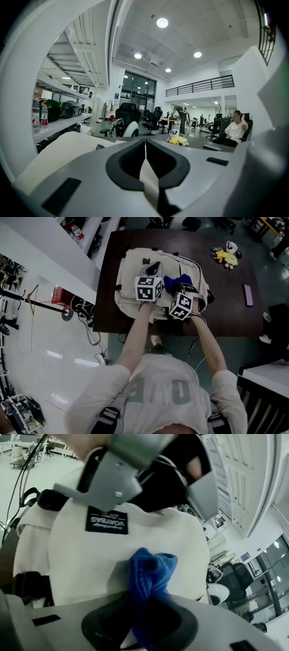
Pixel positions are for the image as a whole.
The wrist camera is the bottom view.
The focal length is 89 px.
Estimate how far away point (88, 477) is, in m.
0.073
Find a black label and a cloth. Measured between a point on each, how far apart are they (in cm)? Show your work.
Black label: pixel (106, 520), depth: about 8.9 cm
Cloth: pixel (150, 573), depth: about 7.5 cm
Offset across the image: about 6.8 cm
Depth offset = 8.9 - 7.5 = 1.4 cm
Straight-line distance = sqrt(offset across the image^2 + depth offset^2) = sqrt(6.8^2 + 1.4^2) = 6.9 cm
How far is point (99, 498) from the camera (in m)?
0.085
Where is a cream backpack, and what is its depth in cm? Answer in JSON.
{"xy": [128, 549], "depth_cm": 9.2}
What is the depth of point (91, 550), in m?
0.077
